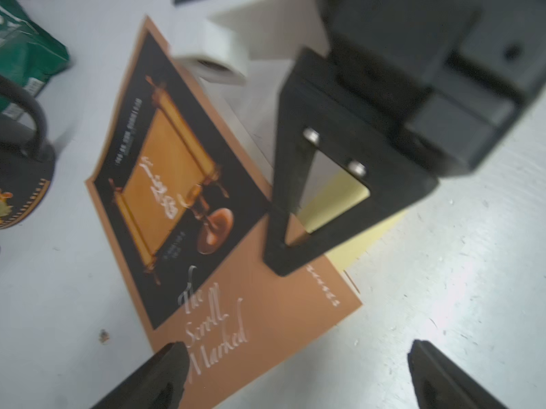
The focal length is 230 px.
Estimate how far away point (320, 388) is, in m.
0.163
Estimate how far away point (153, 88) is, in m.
0.157
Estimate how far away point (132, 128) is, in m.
0.176
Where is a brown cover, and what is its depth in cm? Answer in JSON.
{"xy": [243, 316], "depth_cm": 13.3}
